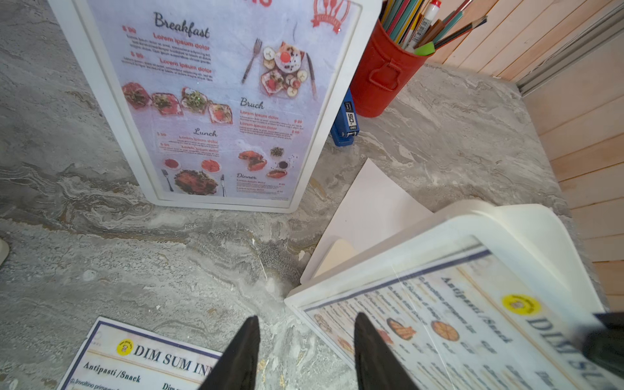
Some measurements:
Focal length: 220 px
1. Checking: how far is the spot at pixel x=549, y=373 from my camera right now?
Roughly 4.1 inches from the viewpoint.
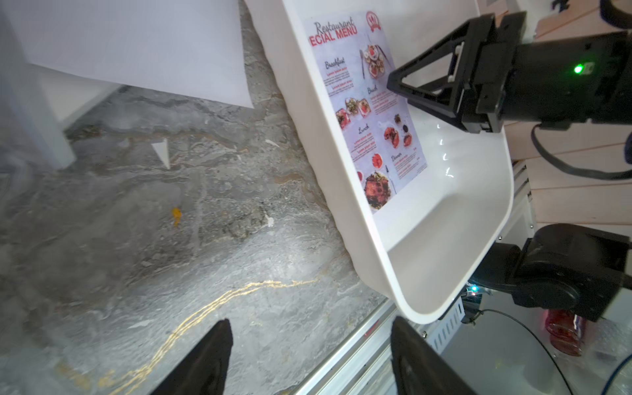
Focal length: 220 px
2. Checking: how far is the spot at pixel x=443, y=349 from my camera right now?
Roughly 12.5 inches from the viewpoint.
